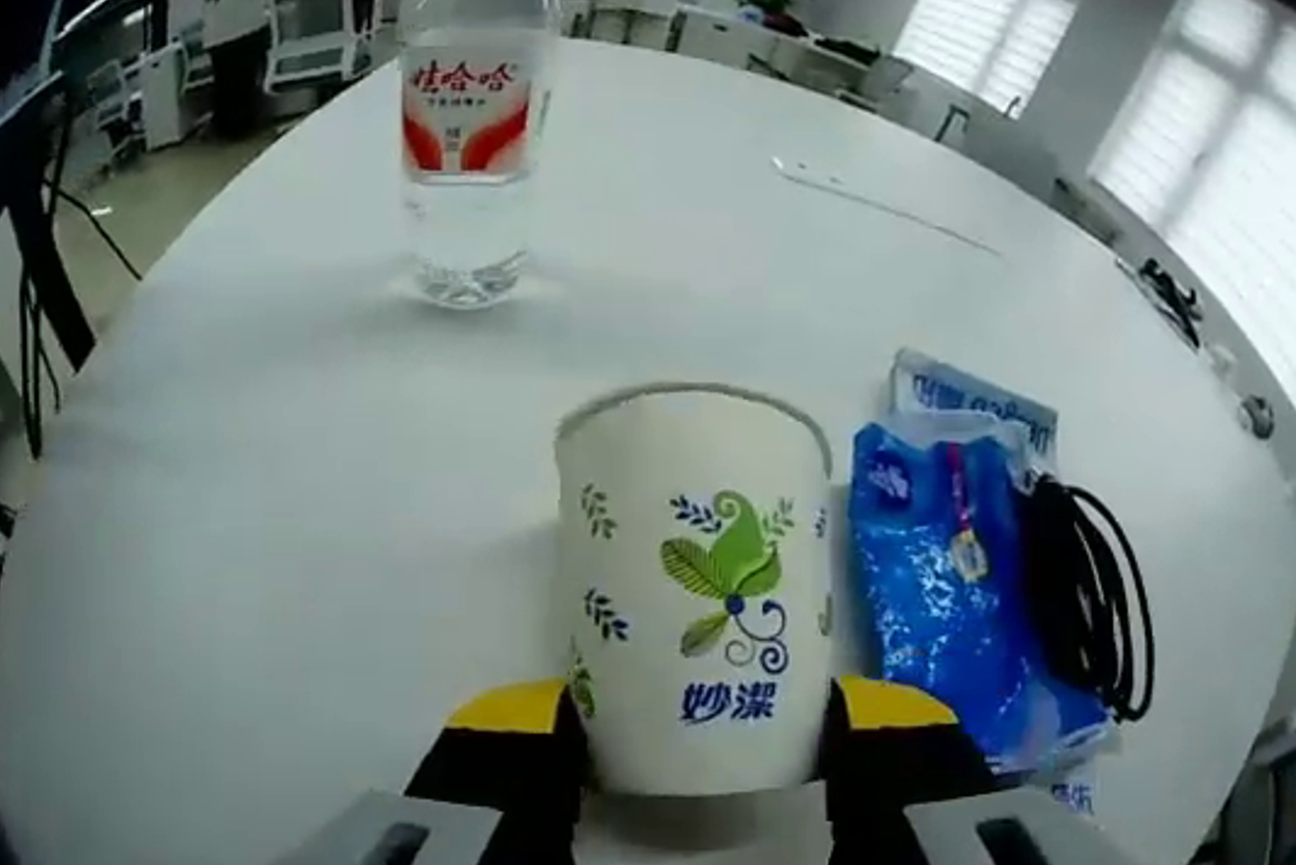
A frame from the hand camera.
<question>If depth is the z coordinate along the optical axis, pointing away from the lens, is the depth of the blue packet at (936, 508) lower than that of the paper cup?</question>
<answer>No.</answer>
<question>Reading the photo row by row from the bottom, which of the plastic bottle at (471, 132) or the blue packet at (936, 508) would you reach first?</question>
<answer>The blue packet.</answer>
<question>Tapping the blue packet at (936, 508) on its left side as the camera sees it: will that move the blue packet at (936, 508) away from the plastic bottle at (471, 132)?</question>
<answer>Yes.</answer>
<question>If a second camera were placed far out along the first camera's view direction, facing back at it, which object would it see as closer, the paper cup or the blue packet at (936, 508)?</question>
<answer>The blue packet.</answer>
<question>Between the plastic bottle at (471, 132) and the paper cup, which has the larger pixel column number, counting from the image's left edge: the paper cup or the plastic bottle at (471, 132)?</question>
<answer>The paper cup.</answer>
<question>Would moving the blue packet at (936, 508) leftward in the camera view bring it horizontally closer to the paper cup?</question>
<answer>Yes.</answer>
